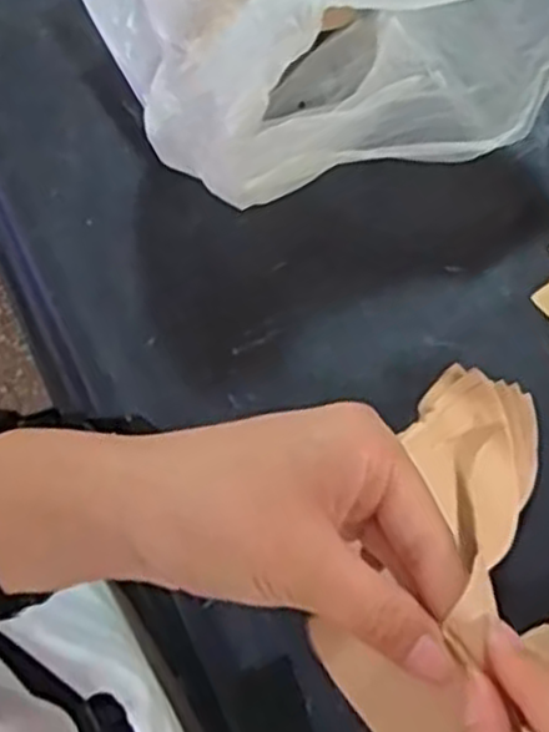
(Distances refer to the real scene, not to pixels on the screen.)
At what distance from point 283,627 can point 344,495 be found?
0.816 feet

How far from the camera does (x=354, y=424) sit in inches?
11.17

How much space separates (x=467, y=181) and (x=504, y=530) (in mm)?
230

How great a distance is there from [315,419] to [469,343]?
27.8cm

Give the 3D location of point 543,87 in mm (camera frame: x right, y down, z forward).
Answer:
(162, -165, 487)

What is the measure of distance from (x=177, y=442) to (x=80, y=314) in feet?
0.96

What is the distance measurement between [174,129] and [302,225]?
12.4 cm

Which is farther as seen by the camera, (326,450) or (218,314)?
(218,314)

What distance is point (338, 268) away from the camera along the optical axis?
554 mm

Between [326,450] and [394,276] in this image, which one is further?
[394,276]

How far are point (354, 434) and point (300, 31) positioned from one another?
218 mm

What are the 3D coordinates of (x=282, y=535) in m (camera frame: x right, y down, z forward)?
(0.003, 0.047, 0.271)

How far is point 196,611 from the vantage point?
0.51 metres

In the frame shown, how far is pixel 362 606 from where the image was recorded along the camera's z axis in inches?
10.68

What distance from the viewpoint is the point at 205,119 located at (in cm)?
43.9

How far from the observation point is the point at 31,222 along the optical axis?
0.57 metres

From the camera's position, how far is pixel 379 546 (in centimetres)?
30.2

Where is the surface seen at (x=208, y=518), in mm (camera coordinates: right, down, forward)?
(-19, 42, 273)

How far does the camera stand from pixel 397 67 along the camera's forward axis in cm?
50.3

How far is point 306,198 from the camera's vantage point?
22.11 inches
